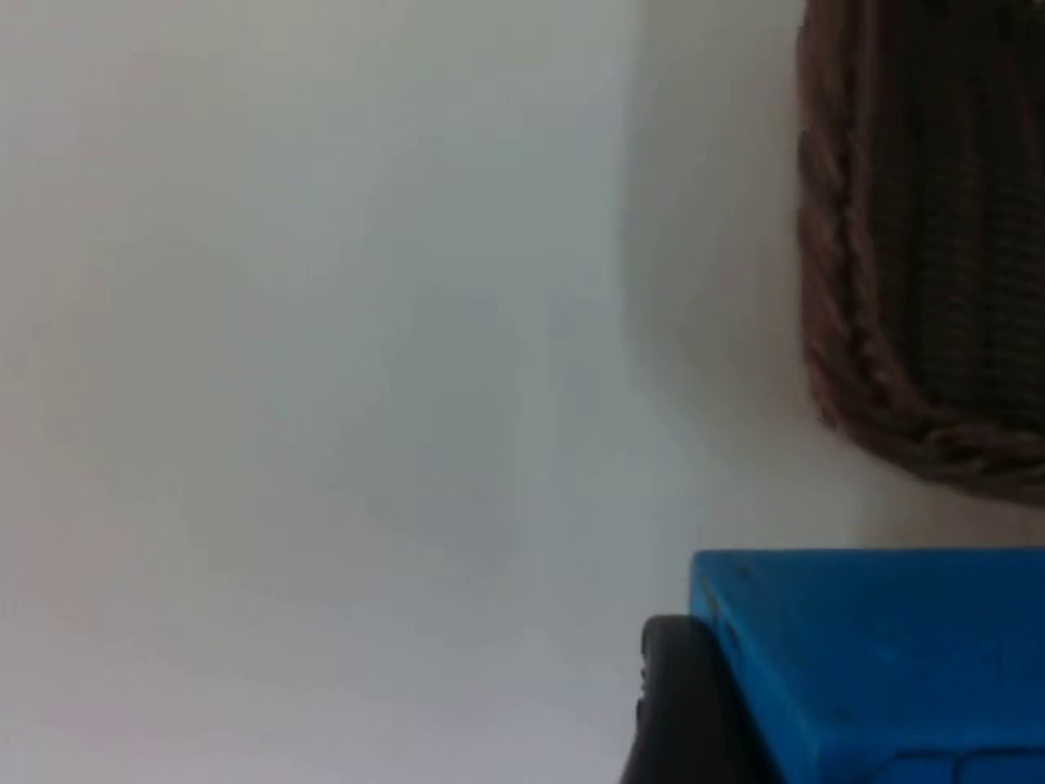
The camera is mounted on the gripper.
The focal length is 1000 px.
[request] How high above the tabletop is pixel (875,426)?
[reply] It's 2.7 inches up.
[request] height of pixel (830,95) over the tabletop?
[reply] Its height is 2.8 inches.
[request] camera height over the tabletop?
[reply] The camera is at 10.6 inches.
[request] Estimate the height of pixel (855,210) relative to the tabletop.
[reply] It's 2.9 inches up.
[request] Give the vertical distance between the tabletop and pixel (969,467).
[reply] Its height is 2.7 inches.
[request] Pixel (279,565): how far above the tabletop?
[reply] Its height is 0.0 inches.
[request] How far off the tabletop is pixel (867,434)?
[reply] Its height is 2.6 inches.
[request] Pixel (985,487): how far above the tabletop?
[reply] Its height is 2.6 inches.
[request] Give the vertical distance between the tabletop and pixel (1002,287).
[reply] Its height is 0.6 inches.
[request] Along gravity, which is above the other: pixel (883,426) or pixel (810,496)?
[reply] It's pixel (883,426).
